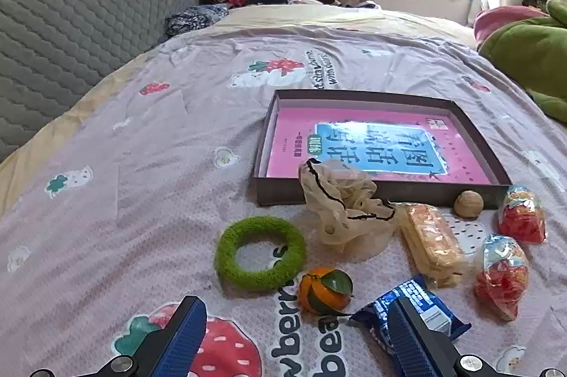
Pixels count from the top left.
1. Suppose a gust pushed the tangerine @ x=323, y=291 rightward in the camera's view. Would that bring it nearer to the blue snack pack @ x=432, y=308 side to side?
A. yes
B. no
A
2. If the arm must approach the walnut from the side without crossing over the tangerine @ x=323, y=291 in the image, should it come from the left or right?
A. right
B. left
A
3. If you slide a card upward over the picture from the bottom, which of the tangerine @ x=323, y=291 or the walnut disappears sooner?
A. the tangerine
B. the walnut
A
4. Pushing the blue snack pack @ x=432, y=308 rightward: does that bring it nearer the image centre?
A. no
B. yes
A
5. If the photo were rotated a quarter turn counterclockwise, would the dark shallow box @ x=438, y=192 end up nearer the top or bottom?
A. bottom
B. top
B
6. If a depth image from this camera shows near things brighter, would the walnut appear brighter than the blue snack pack @ x=432, y=308?
A. no
B. yes
A
